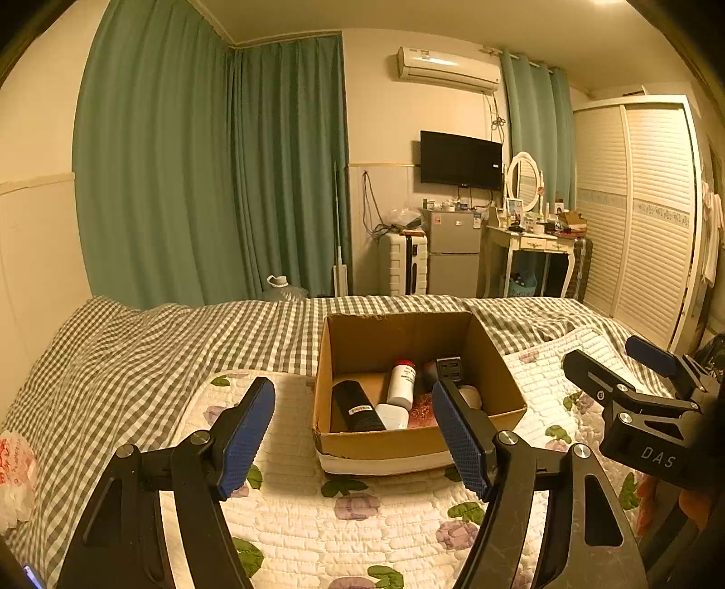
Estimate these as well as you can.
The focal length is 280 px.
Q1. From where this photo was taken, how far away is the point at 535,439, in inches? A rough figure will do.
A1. Around 11 in

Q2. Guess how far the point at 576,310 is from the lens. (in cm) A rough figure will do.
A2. Around 58 cm

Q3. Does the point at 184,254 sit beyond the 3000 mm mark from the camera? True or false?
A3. False

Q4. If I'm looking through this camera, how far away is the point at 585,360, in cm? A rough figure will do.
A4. Around 11 cm

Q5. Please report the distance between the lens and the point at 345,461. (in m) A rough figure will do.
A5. Around 0.25 m

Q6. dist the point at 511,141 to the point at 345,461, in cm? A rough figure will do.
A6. Around 267 cm

